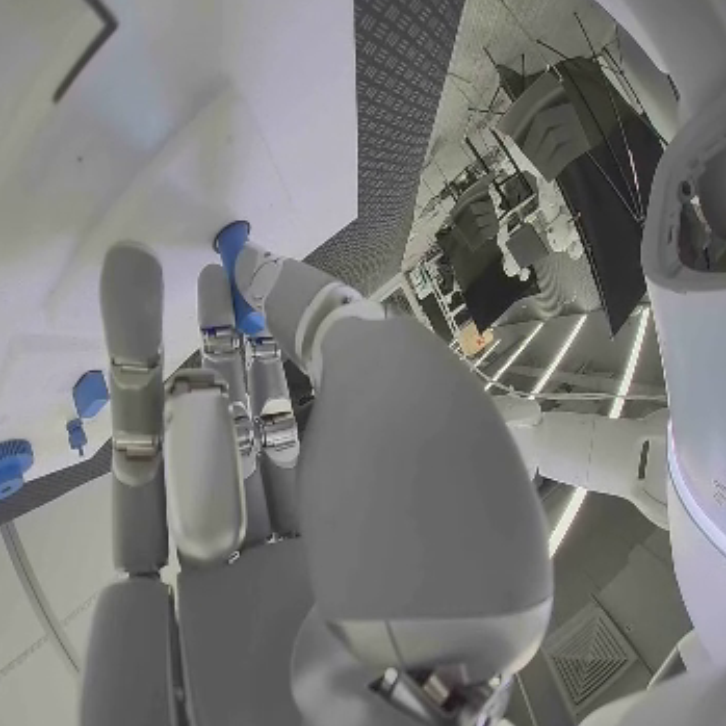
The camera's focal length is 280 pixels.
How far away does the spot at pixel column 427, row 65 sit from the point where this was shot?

12.0 cm.

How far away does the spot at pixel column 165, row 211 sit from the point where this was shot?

8.5 cm.

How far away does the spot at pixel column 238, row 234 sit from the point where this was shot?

11.7 cm.

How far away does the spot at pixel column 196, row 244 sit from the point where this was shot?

11.4 cm.

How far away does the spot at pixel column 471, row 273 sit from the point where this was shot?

238.1 cm.

